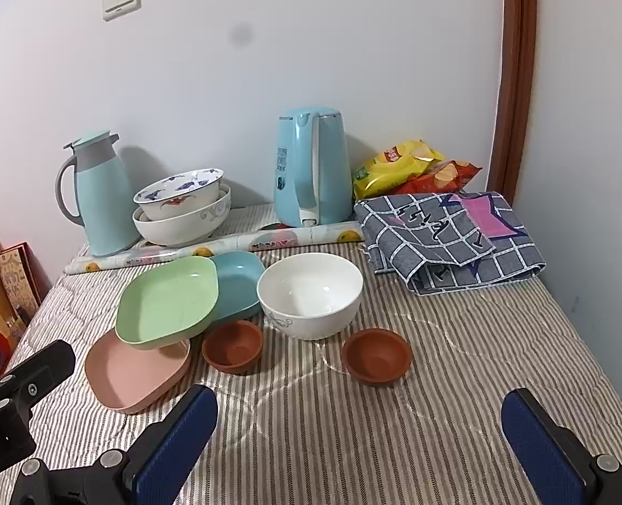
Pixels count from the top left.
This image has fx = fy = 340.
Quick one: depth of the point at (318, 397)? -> 31.8 cm
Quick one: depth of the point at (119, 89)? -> 56.9 cm
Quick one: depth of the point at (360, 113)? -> 63.6 cm
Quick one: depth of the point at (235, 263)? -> 50.3 cm
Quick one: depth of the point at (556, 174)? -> 50.4 cm
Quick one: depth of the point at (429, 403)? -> 29.5 cm
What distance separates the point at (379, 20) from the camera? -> 53.3 cm
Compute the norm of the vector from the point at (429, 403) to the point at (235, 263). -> 34.1 cm
